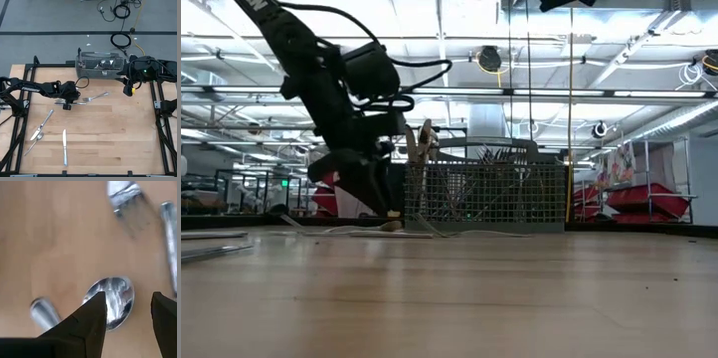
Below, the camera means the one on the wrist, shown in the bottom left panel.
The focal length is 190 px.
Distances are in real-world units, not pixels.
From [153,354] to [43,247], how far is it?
132 millimetres

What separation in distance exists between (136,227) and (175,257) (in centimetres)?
3.9

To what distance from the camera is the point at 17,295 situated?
0.18 metres

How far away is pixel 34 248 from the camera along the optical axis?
0.18 m

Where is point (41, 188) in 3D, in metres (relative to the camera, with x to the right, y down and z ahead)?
(-0.046, -0.080, 0.190)

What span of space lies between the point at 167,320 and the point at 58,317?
0.10 meters

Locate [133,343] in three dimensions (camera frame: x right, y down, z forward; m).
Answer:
(0.034, 0.056, 0.137)

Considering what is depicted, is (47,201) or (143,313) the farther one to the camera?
(47,201)

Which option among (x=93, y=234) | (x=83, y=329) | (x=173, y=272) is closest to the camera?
(x=83, y=329)

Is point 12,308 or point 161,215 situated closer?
point 161,215

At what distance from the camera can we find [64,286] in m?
0.17

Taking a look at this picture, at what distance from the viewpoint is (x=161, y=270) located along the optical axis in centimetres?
13.4

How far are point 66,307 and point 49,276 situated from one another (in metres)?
0.03

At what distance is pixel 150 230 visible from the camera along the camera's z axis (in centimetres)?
14.1

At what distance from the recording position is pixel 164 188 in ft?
0.46

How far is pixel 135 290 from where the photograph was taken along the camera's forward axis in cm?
14.1

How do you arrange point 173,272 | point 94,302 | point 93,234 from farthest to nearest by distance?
point 93,234
point 173,272
point 94,302

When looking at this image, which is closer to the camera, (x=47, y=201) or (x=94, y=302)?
(x=94, y=302)

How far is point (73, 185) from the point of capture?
0.17 meters

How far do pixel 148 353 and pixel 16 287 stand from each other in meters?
0.13

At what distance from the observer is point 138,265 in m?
0.14

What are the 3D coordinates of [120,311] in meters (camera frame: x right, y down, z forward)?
(0.023, 0.030, 0.131)

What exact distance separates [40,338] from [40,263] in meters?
0.15
